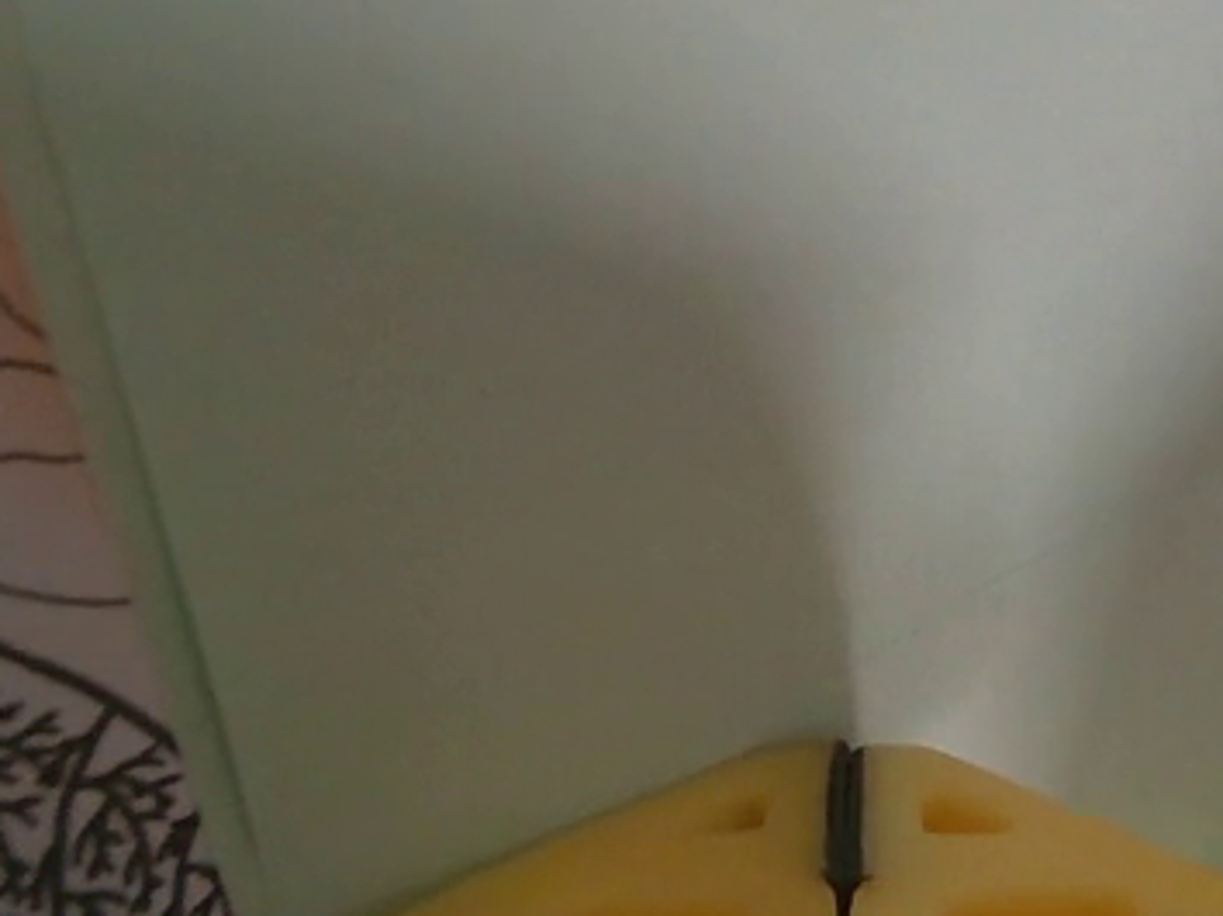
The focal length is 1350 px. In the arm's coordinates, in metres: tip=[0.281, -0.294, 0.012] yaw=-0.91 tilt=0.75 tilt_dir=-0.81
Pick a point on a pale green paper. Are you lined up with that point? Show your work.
Pale green paper: at (654, 8)
Going straight down, the gripper lands at: (819, 801)
Error right in the picture: about -0.011 m
Error up in the picture: about 0.057 m
Picture right, in the arm's axes = (cos(yaw), sin(yaw)) = (cos(-0.91), sin(-0.91)) = (0.614, -0.790)
Picture up, in the arm's axes = (-sin(yaw), cos(yaw)) = (0.790, 0.614)
Move = error right * picture right + error up * picture up = -0.011 * (0.614, -0.790) + 0.057 * (0.790, 0.614) = (0.038, 0.044) m
Goal = tip + move = (0.281, -0.294) + (0.038, 0.044) = (0.319, -0.250) m
Distance to move = sqrt(0.038^2 + 0.044^2) = 0.058 m
Lined up (within 0.02 m)? 0.058 >= 0.02, so no
